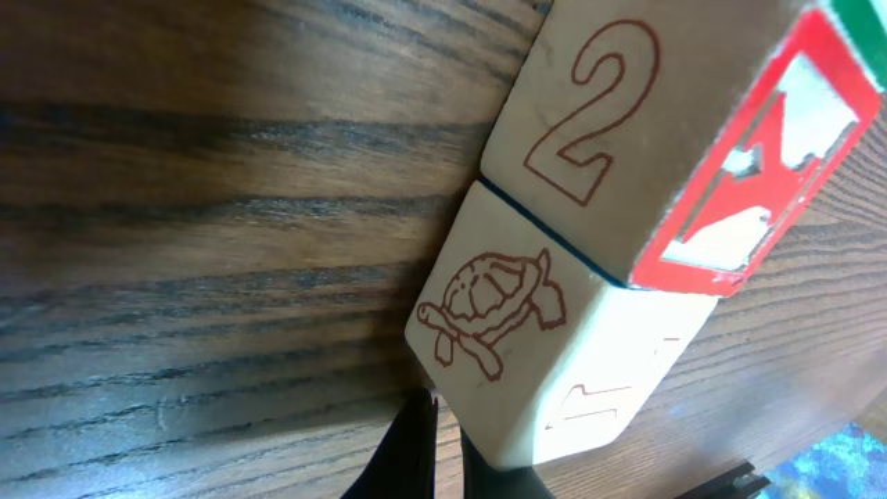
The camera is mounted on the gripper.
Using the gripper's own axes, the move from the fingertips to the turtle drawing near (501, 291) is 0.9 cm right, 3.9 cm up and 1.7 cm back.
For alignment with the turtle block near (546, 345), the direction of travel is right.
